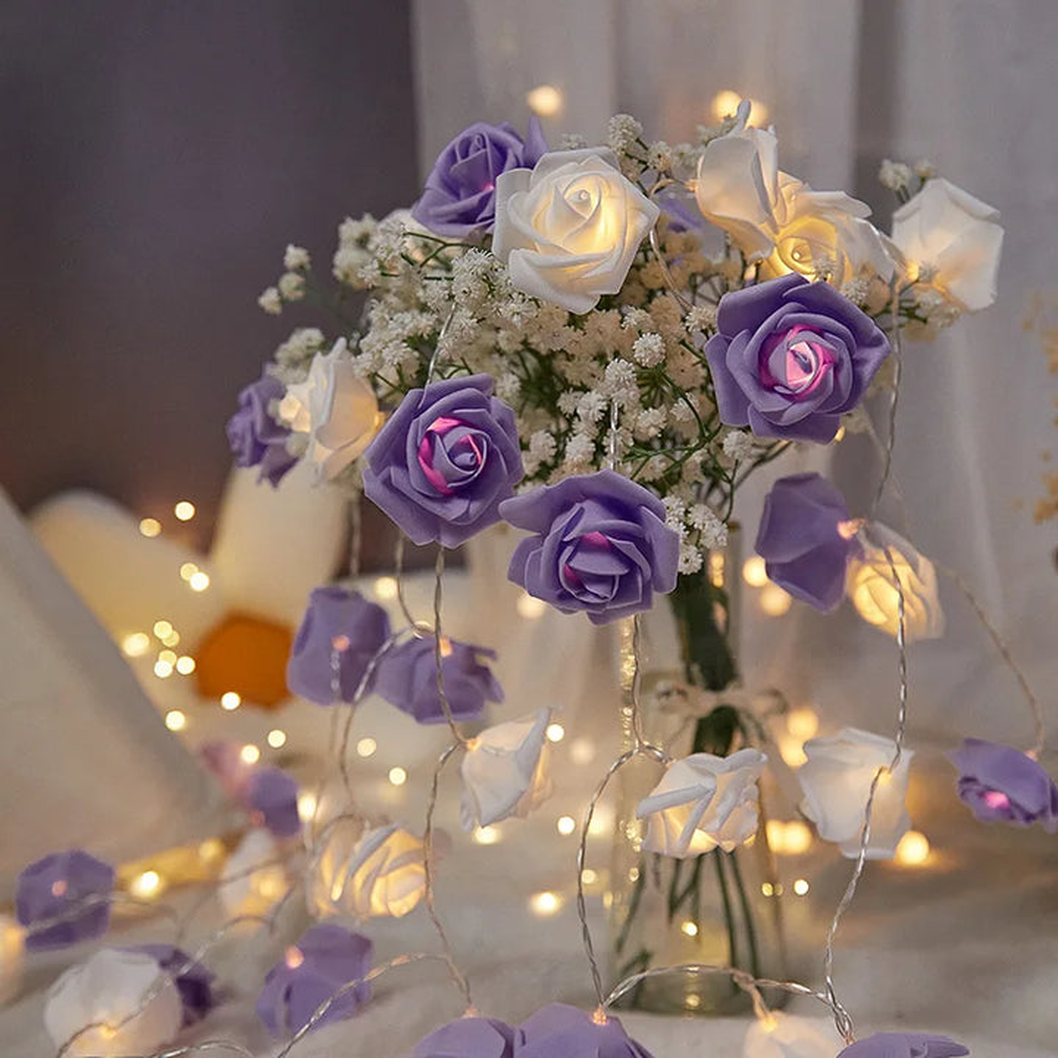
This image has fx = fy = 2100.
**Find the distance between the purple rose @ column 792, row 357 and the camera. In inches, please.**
27.0

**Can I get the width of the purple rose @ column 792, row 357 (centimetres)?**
5.9

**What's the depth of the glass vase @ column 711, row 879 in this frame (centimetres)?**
83.9

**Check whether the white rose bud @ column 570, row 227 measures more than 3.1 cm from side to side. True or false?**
True

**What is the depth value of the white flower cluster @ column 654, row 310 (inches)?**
29.8

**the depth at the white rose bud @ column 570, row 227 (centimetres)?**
70.2

